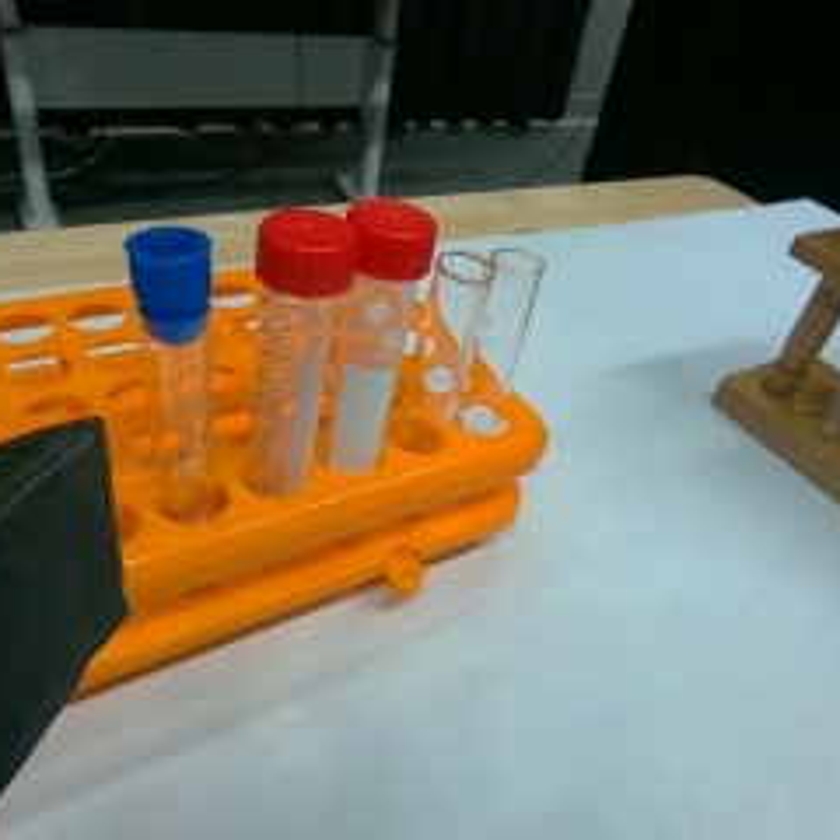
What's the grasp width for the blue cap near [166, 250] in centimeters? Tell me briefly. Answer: Something like 1.4 cm.
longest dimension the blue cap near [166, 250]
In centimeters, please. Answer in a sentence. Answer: I'd put the blue cap near [166, 250] at 2.2 cm.
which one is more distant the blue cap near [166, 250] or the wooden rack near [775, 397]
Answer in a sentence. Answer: The wooden rack is further.
